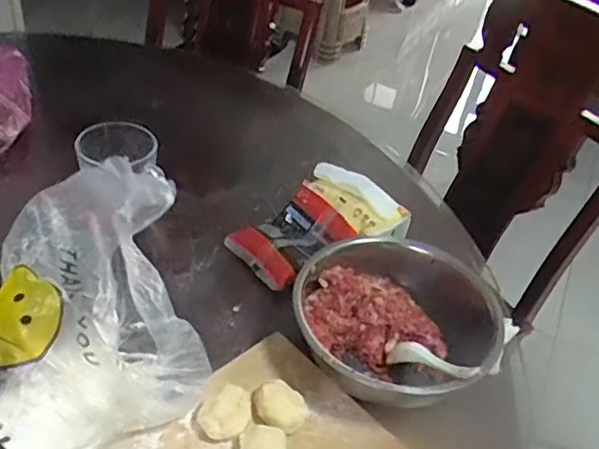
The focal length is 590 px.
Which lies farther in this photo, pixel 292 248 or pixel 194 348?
pixel 292 248

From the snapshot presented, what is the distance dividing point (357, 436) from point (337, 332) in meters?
0.126

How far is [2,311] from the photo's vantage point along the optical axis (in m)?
0.543

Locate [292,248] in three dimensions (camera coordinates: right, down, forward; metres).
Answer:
(-0.010, 0.031, 0.772)

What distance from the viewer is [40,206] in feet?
2.047

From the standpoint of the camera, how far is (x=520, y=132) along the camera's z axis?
116.4cm

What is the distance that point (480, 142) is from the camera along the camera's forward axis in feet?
4.121

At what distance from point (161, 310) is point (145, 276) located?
4.7 centimetres

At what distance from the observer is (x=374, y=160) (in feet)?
3.319

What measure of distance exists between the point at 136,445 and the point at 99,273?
7.00 inches

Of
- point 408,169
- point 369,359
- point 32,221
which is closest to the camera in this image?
point 32,221

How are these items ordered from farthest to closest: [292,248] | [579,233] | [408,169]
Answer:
[579,233], [408,169], [292,248]

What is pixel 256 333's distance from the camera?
0.696m

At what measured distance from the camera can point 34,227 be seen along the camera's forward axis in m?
0.616

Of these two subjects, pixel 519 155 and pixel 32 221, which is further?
pixel 519 155

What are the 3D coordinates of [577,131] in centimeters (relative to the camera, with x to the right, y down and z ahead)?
(49.1, -16.5, 105.1)

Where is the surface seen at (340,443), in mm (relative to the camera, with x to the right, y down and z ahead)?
(40, 217, 587)

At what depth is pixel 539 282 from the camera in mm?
1254

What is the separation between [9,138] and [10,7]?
104.0 centimetres

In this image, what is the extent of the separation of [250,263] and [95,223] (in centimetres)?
20.5

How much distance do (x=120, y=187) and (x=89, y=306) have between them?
6.15 inches

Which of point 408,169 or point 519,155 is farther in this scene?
point 519,155

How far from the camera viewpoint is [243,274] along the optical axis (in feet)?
2.499
